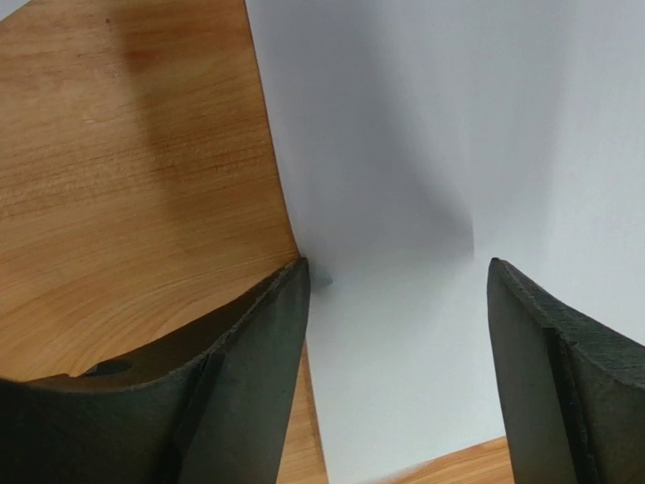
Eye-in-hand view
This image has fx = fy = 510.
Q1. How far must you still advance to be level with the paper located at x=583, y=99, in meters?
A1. about 0.041 meters

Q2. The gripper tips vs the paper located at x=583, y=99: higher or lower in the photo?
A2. lower

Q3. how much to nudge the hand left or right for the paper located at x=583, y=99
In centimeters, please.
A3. 5.5 centimeters to the right

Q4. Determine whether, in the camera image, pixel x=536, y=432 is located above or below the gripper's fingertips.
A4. below

